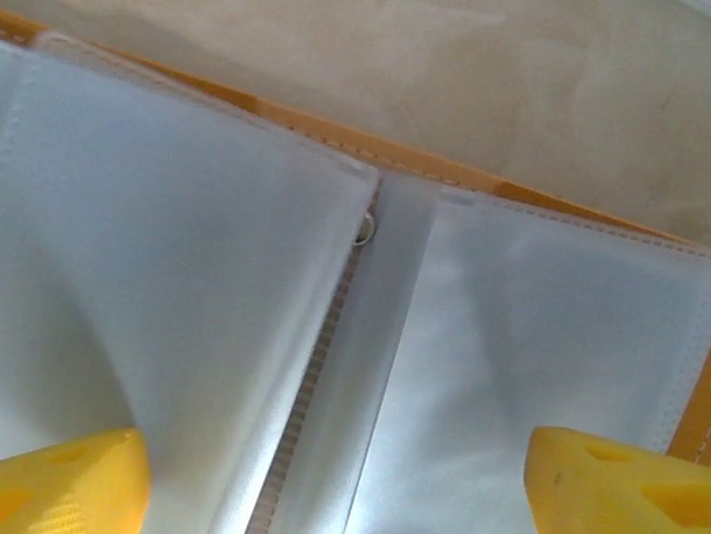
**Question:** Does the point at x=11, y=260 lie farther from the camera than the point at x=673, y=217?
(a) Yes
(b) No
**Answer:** b

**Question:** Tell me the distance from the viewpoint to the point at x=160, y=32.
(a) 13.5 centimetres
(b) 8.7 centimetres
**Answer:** b

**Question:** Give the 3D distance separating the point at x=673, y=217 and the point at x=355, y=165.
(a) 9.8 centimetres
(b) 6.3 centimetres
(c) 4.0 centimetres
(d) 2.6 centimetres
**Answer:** b

